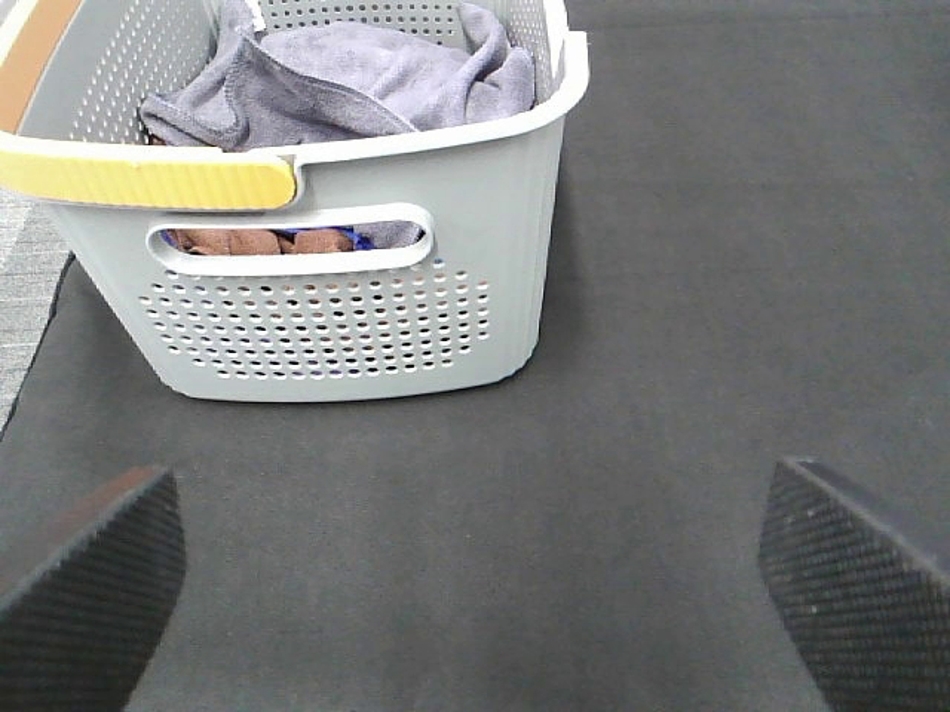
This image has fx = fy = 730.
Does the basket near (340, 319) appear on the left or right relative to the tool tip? Hmm, left.
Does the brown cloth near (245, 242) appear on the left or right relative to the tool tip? Hmm, left.
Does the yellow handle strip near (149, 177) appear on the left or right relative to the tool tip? Hmm, left.
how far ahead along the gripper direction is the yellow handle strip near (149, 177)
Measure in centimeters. Around 17.9 centimeters to go.
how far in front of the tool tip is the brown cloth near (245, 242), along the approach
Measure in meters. Close to 0.327 meters.
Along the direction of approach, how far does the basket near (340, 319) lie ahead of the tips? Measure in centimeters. 23.8 centimeters more.
